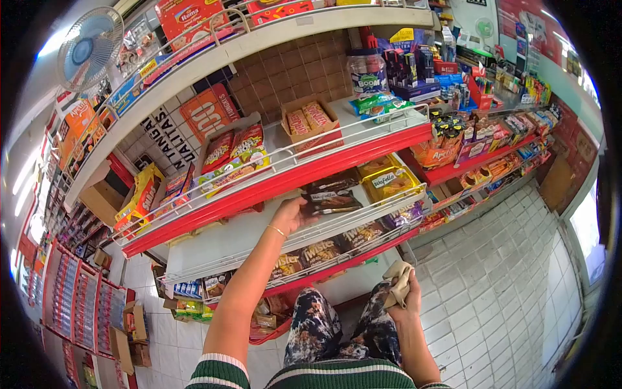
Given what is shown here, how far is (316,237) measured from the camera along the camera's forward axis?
0.489 metres

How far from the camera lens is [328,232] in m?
0.486

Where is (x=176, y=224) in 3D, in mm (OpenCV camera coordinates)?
(-300, 57, 376)

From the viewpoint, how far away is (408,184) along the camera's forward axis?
0.474 m

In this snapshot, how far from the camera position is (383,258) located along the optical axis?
0.963 meters

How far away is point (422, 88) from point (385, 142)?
0.384 meters

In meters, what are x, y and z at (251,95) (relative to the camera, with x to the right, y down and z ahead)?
(-0.156, -0.283, 0.477)

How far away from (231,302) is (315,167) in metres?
0.288

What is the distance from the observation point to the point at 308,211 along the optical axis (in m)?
0.470

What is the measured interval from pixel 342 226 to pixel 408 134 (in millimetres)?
268

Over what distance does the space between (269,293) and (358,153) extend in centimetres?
55.0

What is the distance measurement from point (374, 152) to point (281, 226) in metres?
0.242

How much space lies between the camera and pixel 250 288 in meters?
0.322

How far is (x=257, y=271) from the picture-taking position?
0.343 metres

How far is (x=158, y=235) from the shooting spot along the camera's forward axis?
387 millimetres

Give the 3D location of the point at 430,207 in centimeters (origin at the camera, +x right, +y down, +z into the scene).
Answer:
(34.1, 2.3, 48.4)

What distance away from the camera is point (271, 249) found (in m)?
0.379
